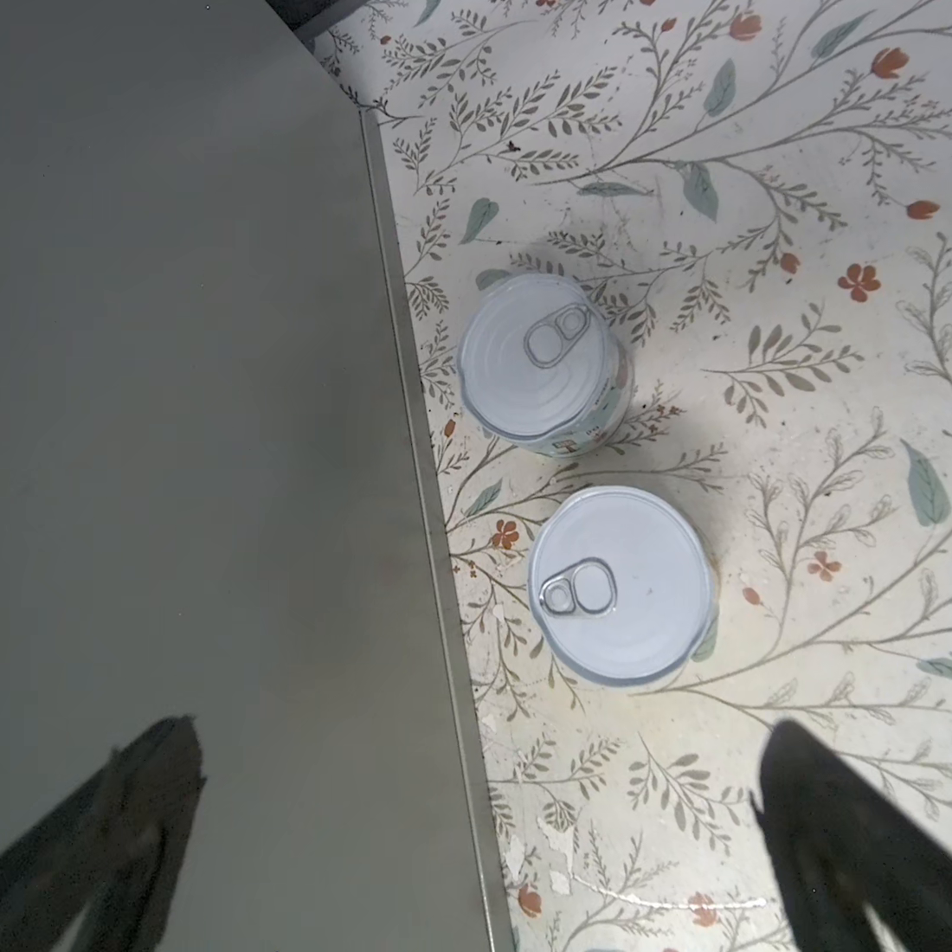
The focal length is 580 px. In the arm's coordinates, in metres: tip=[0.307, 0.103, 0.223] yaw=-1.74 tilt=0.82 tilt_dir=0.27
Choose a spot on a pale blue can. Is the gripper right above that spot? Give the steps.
Pale blue can: pixel (537, 355)
Spot straight below the gripper: (635, 652)
Error right in the image ≈ -0.035 m
Error up in the image ≈ 0.121 m
Image right, in the arm's axes = (cos(yaw), sin(yaw)) = (cos(-1.74), sin(-1.74)) = (-0.168, -0.986)
Image up, in the arm's axes = (-sin(yaw), cos(yaw)) = (0.986, -0.168)
Move = error right * image right + error up * image up = -0.035 * (-0.168, -0.986) + 0.121 * (0.986, -0.168) = (0.125, 0.014) m
New position = tip + move = (0.307, 0.103) + (0.125, 0.014) = (0.432, 0.117) m
Distance to move = sqrt(0.125^2 + 0.014^2) = 0.126 m
Lined up (within 0.02 m)? 0.126 >= 0.02, so no
